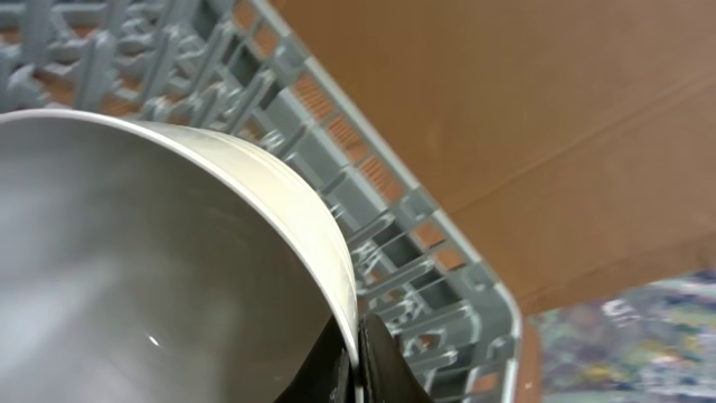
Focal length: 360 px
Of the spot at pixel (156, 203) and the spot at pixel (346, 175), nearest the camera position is the spot at pixel (156, 203).
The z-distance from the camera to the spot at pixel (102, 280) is 118 mm.
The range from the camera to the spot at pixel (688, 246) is 428 mm.
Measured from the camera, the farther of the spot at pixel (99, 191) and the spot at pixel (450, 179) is the spot at pixel (450, 179).
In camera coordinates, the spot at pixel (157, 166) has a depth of 105 mm.
